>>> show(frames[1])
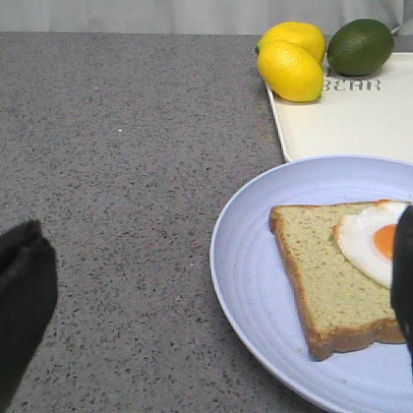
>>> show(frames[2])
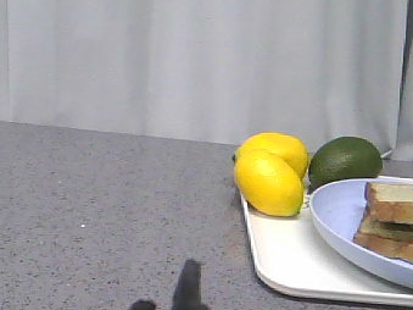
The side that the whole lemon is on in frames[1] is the right.
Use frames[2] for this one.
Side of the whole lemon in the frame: right.
